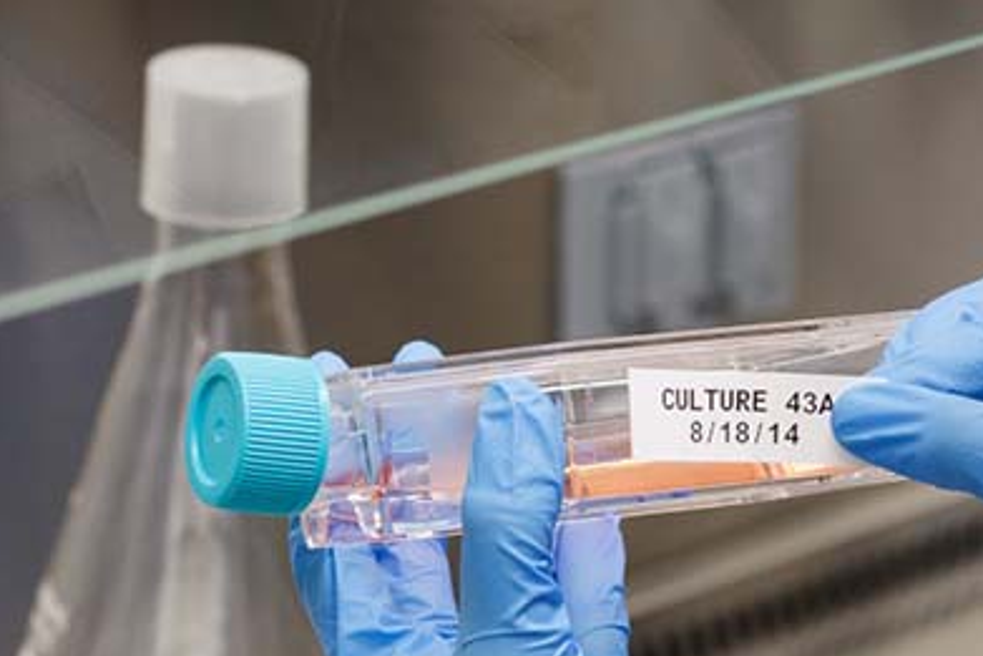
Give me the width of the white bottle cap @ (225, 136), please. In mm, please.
~47 millimeters.
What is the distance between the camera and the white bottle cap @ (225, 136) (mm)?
~883 millimeters.
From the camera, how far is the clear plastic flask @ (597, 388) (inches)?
~30.7 inches.
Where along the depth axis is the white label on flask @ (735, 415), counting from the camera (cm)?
~75.0 centimeters.
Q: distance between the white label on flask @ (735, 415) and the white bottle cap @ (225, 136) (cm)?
~19.9 centimeters.
